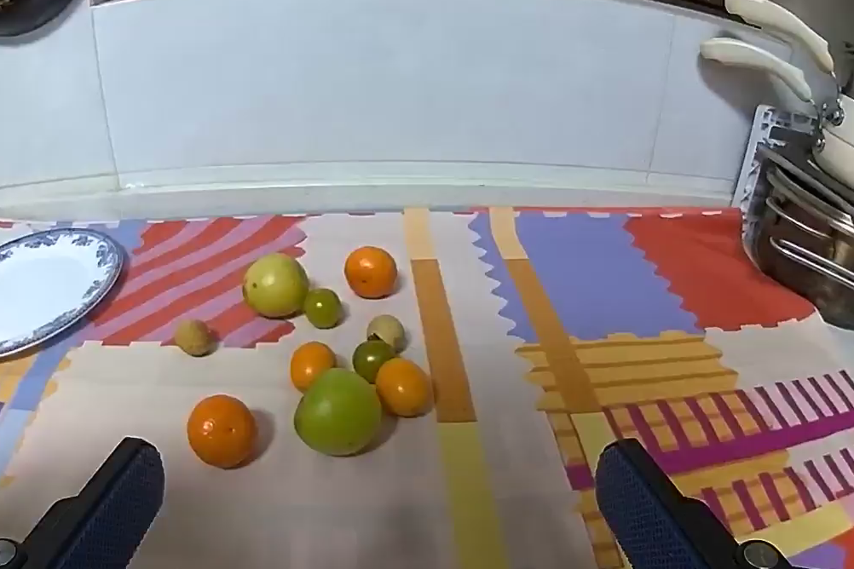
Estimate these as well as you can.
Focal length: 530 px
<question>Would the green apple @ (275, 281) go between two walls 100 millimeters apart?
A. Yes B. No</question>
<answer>A</answer>
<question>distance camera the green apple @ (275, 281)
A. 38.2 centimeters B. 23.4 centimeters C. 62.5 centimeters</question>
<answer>A</answer>
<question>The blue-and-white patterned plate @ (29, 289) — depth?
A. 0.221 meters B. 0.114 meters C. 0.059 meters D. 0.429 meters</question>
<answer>D</answer>
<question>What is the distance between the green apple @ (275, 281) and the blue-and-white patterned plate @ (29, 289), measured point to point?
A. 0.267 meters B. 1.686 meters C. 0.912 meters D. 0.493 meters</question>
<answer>A</answer>
